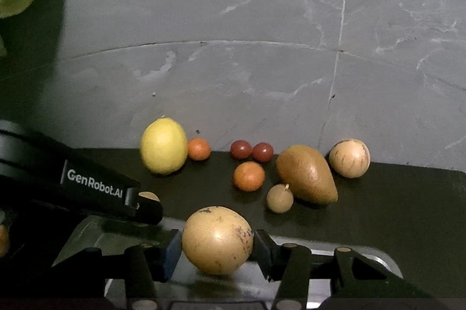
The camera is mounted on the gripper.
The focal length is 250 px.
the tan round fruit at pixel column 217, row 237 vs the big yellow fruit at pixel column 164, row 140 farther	The big yellow fruit.
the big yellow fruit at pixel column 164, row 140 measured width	5.1 cm.
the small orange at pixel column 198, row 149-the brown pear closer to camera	The brown pear.
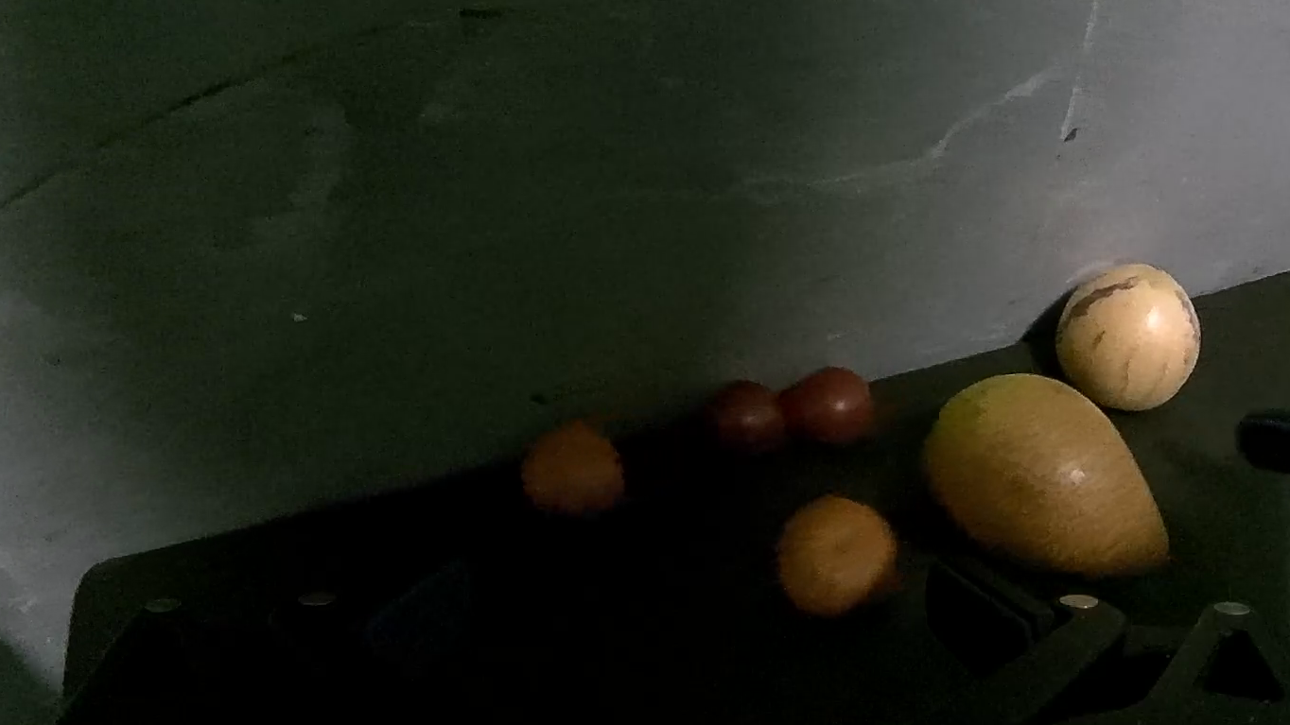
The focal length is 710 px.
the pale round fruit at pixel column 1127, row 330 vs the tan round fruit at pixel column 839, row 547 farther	The pale round fruit.
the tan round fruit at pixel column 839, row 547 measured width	2.8 cm.
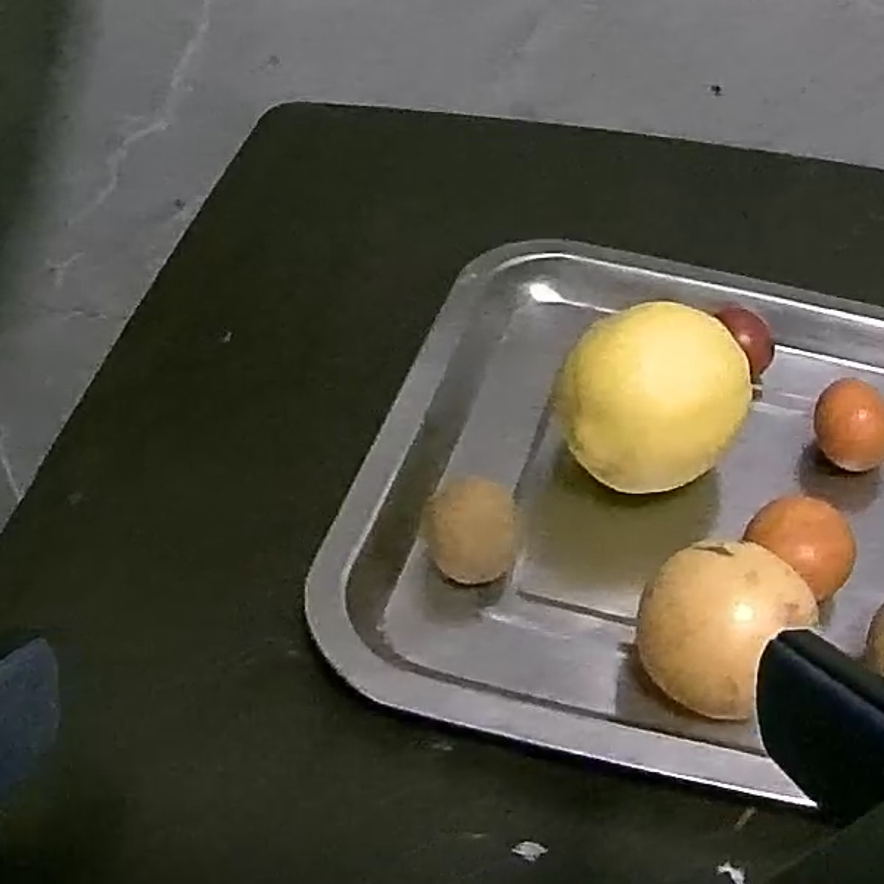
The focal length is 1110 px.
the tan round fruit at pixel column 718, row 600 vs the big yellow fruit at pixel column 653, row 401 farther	The big yellow fruit.
